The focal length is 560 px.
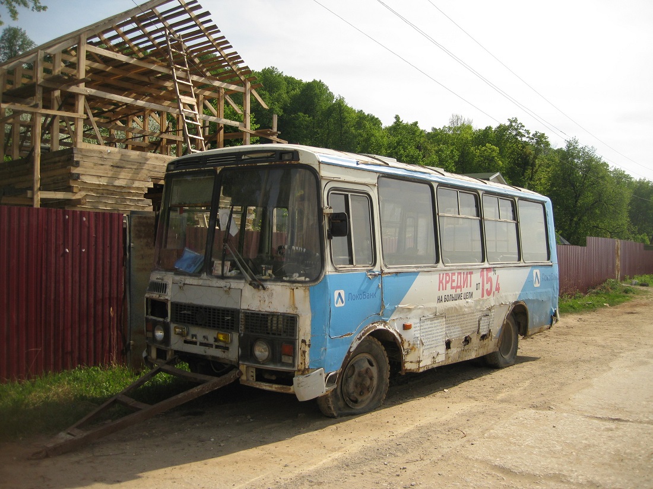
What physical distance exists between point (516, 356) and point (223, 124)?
9598 mm

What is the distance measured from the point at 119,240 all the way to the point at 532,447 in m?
5.77

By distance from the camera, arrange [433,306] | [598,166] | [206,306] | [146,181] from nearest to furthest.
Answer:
[206,306] → [433,306] → [146,181] → [598,166]

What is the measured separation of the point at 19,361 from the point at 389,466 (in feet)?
15.3

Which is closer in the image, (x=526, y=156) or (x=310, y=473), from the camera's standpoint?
(x=310, y=473)

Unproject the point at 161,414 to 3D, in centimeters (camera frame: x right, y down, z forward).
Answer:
(-187, 193, 636)

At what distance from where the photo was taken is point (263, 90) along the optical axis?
2228 inches

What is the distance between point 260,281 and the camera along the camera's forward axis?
18.4ft

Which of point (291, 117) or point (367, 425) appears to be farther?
point (291, 117)

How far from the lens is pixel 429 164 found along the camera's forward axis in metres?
48.6

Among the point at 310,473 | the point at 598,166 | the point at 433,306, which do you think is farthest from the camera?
the point at 598,166

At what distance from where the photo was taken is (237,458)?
504cm

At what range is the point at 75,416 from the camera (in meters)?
5.89

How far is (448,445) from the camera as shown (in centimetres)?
541

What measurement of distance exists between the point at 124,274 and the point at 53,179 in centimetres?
461

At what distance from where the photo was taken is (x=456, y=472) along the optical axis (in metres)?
4.73

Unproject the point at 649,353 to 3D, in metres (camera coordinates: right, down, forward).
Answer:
(6.05, 2.05, 10.52)

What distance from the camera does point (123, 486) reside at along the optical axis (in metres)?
4.36

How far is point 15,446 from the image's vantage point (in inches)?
206

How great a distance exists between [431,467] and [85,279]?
5.07m

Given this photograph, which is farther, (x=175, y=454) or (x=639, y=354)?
(x=639, y=354)

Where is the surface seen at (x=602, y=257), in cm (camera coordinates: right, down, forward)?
(1274, 60, 2588)

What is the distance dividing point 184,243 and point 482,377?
5159 mm
